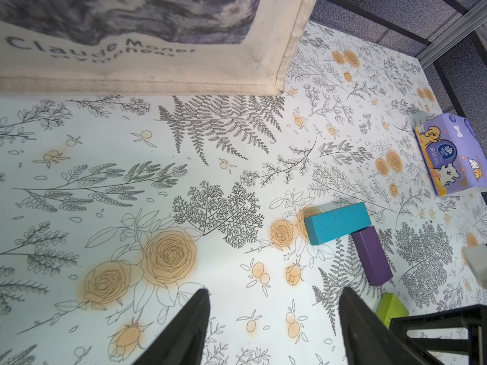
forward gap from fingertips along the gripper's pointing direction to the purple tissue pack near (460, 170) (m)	0.254
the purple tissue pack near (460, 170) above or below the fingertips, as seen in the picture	above
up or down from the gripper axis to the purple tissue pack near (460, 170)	down
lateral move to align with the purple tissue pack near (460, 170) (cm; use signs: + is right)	31.9
